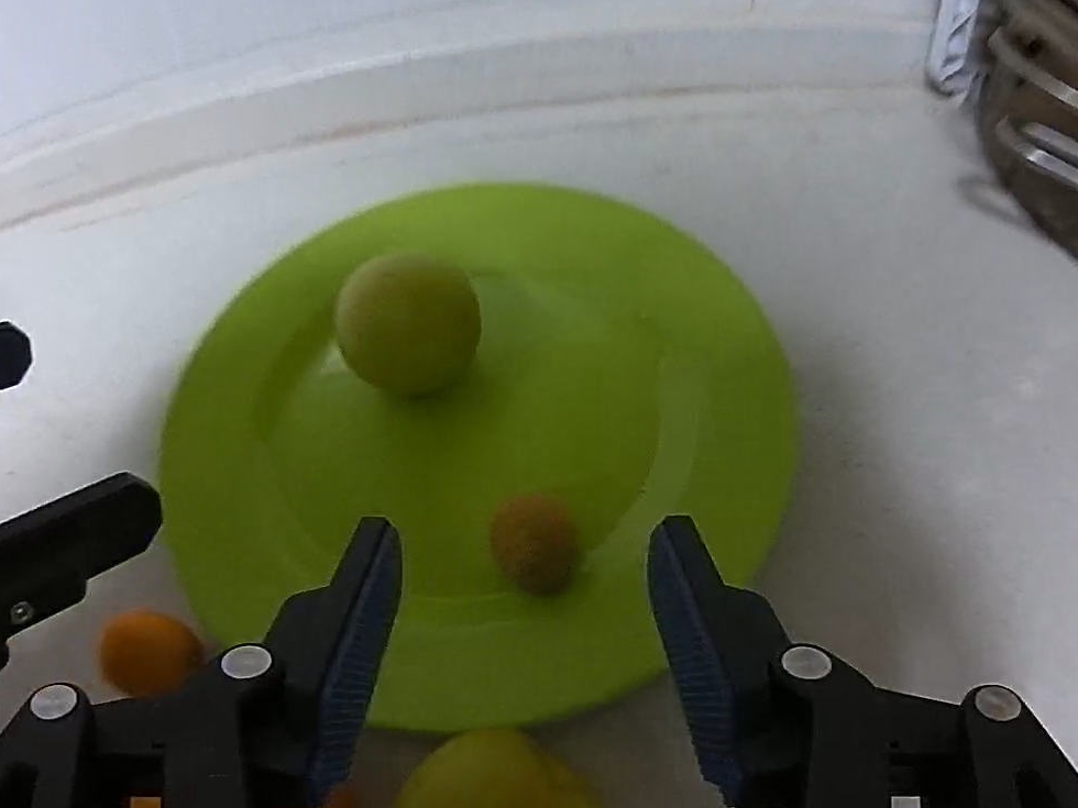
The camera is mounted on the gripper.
Input: Of the lime-green plate at pixel (x=627, y=385) and the small brown-speckled fruit at pixel (x=536, y=549), which is a longer way from the camera? Reply in plain English.
Output: Probably the lime-green plate.
Input: Before I do anything, I need to know how wide the small brown-speckled fruit at pixel (x=536, y=549) is. Reply in plain English.
Output: 1.0 inches, roughly.
